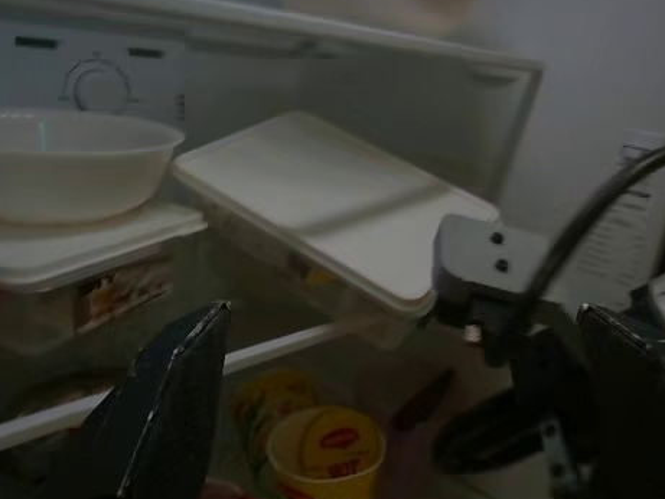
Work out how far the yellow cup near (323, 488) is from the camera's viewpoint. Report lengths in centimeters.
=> 39.8 cm.
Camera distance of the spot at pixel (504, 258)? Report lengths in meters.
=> 0.297 m.
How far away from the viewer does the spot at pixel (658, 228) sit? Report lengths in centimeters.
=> 40.1 cm.
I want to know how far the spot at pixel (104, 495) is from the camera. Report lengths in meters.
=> 0.064 m.
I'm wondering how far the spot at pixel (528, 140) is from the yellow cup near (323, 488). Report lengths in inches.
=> 12.0 in.
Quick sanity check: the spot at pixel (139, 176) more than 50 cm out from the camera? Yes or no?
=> No.
